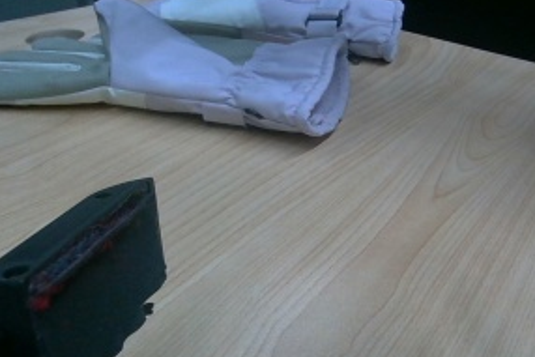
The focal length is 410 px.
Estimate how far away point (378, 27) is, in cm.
34.8
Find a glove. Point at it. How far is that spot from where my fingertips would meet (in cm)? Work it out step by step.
Where the fingertips would meet: pixel (356, 208), depth ≈ 11.4 cm
Glove: pixel (245, 83), depth ≈ 24.3 cm
Forward = object depth - fingertip depth = 24.3 - 11.4 = 12.9 cm
Right of the fingertips ≈ -5.5 cm
Down from the fingertips ≈ -6.6 cm
Total distance = √(forward² + right² + down²) = √(12.9² + (-5.5)² + (-6.6)²) = 15.5 cm
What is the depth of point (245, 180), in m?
0.214
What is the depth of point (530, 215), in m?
0.200
